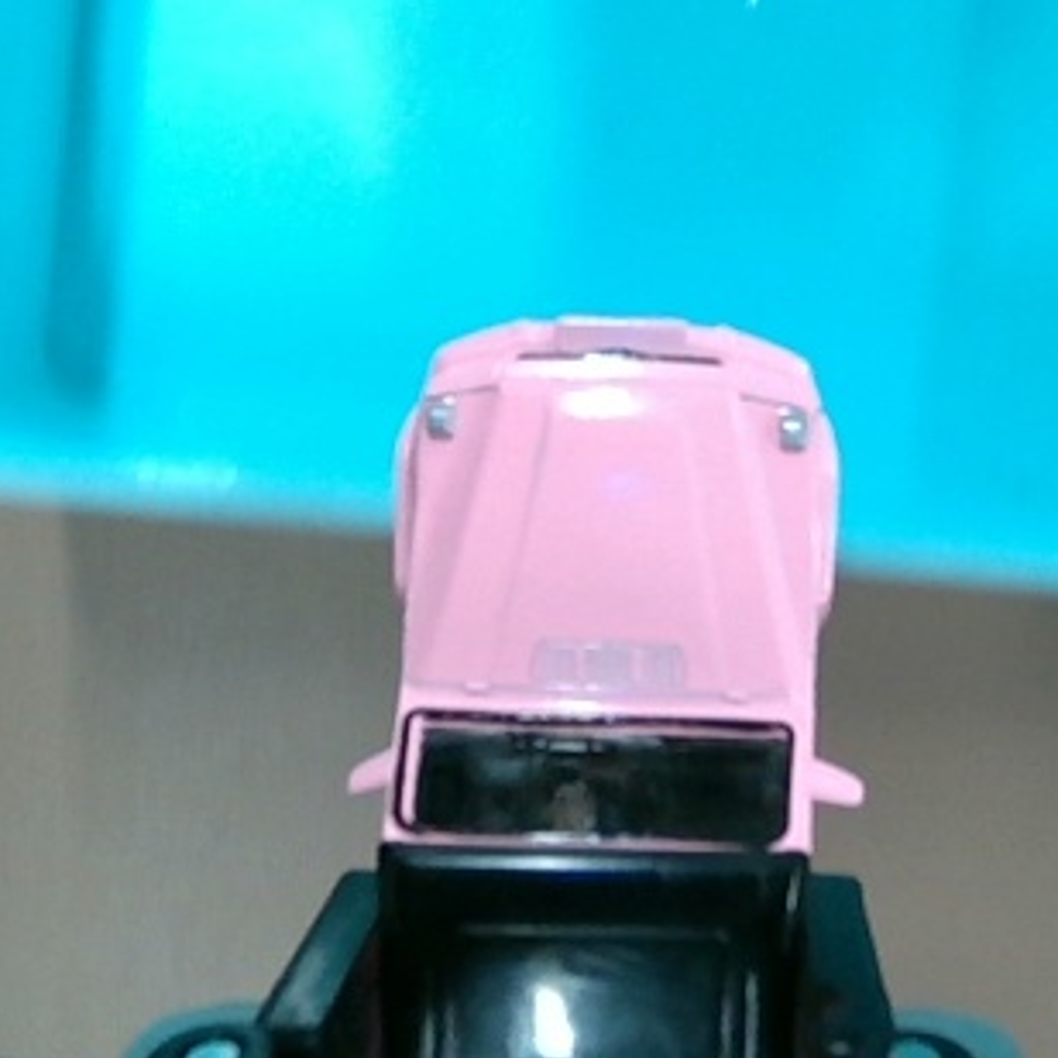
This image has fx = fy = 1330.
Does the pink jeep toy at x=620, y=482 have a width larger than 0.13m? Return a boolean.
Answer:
False
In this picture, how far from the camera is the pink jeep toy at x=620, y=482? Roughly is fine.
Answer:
15cm
